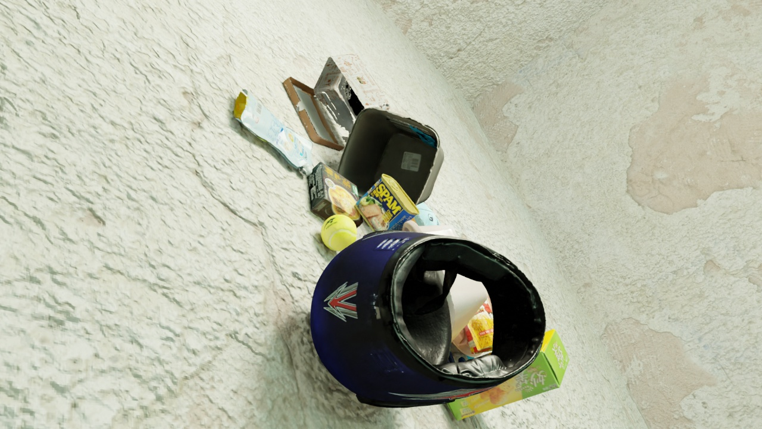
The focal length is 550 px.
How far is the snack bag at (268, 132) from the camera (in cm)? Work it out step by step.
Endpoints: (234, 101), (313, 166)
Physical size ≈ 19.5 cm
Size in the image = √((313 - 234)² + (166 - 101)²) = 102 px
Depth = focal length · physical size / size in the image = 550 · 19.5 / 102 = 105.1 cm
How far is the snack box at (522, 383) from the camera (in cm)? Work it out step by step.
Endpoints: (454, 418), (561, 340)
Physical size ≈ 24.8 cm
Size in the image = √((561 - 454)² + (418 - 340)²) = 132 px
Depth = focal length · physical size / size in the image = 550 · 24.8 / 132 = 103.3 cm
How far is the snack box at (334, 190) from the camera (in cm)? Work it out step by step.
Endpoints: (322, 163), (323, 218)
Physical size ≈ 11.1 cm
Size in the image = √((323 - 322)² + (218 - 163)²) = 55 px
Depth = focal length · physical size / size in the image = 550 · 11.1 / 55 = 111.0 cm
